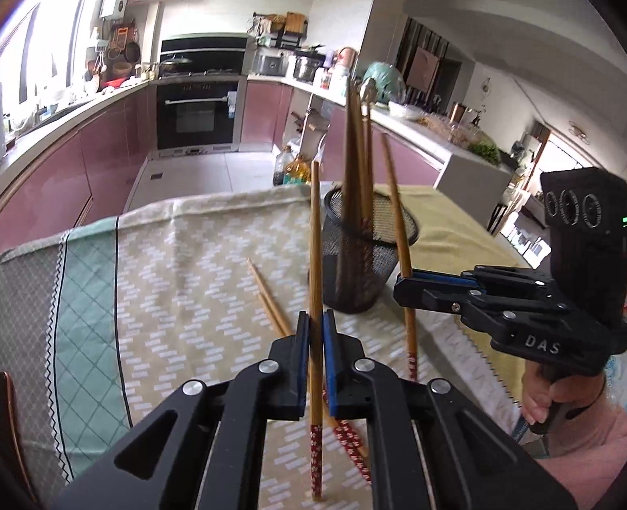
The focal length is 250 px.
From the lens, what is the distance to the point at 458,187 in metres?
0.754

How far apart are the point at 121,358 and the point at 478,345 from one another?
371 millimetres

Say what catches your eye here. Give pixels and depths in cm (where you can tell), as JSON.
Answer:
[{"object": "oven", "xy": [196, 115], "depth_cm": 176.7}, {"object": "black mesh basket", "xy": [369, 251]}, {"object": "wooden chopstick", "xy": [316, 243]}]

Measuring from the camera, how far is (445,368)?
20.9 centimetres

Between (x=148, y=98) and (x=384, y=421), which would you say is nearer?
(x=384, y=421)

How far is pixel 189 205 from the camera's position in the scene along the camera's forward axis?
0.289m

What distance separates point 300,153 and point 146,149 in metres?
1.415

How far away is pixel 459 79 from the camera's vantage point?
2.999 m

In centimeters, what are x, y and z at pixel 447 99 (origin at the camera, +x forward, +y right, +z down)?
(324.9, 236.2, -273.7)

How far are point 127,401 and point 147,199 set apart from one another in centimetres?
172.2

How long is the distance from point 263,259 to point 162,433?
0.230 metres

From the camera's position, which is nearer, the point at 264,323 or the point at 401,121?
the point at 264,323

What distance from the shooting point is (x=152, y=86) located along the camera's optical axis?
53.84 inches

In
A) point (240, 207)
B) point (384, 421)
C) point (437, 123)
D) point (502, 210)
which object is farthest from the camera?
point (502, 210)

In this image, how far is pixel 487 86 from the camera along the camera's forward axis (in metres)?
2.979

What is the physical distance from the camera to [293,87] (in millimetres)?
1717

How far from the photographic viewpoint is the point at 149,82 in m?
1.333

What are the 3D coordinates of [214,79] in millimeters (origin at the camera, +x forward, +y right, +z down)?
(1602, -852, -1502)
